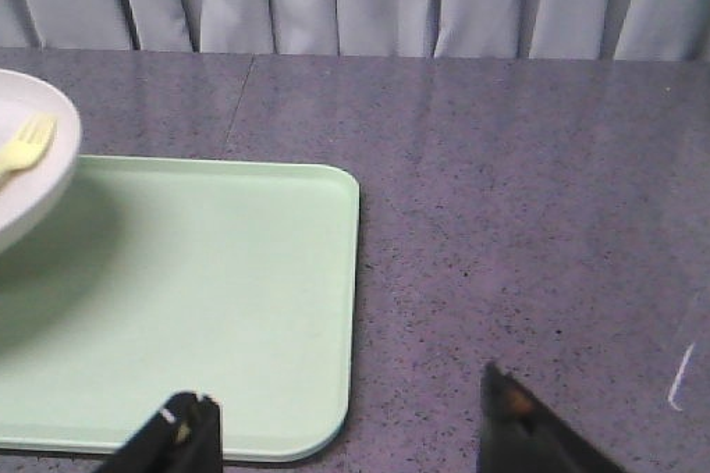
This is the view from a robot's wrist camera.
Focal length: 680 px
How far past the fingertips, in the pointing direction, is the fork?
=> approximately 33.9 centimetres
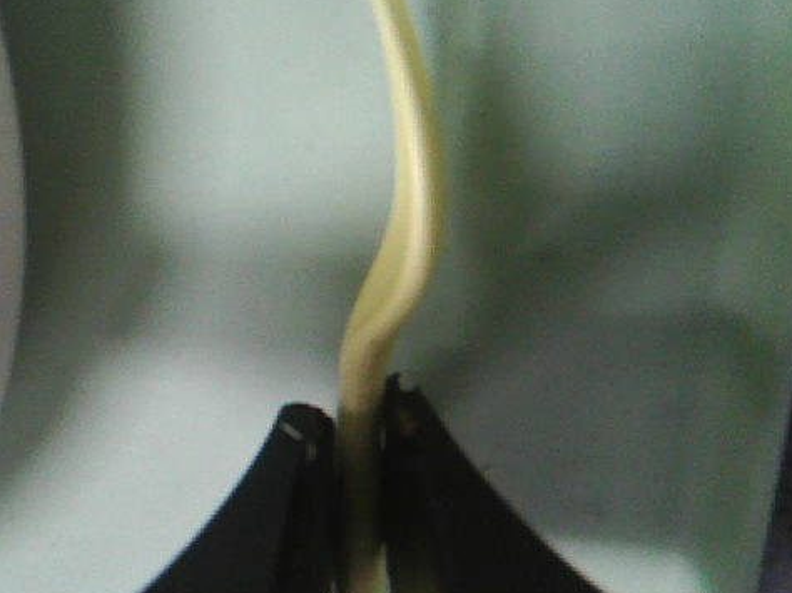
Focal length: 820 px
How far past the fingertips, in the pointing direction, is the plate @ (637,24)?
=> approximately 1.7 centimetres
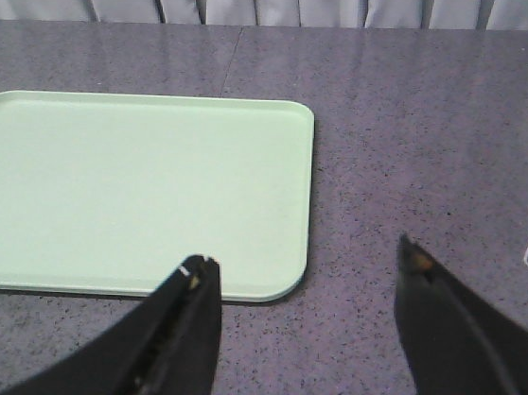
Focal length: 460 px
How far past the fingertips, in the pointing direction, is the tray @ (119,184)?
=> approximately 29.8 centimetres
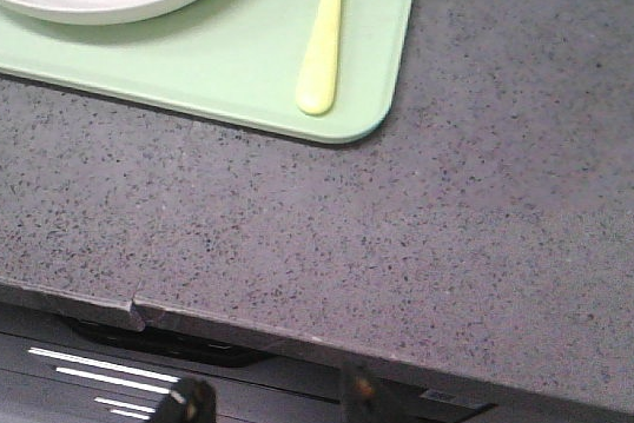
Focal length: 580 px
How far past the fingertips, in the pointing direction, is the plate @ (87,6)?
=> approximately 30.7 centimetres
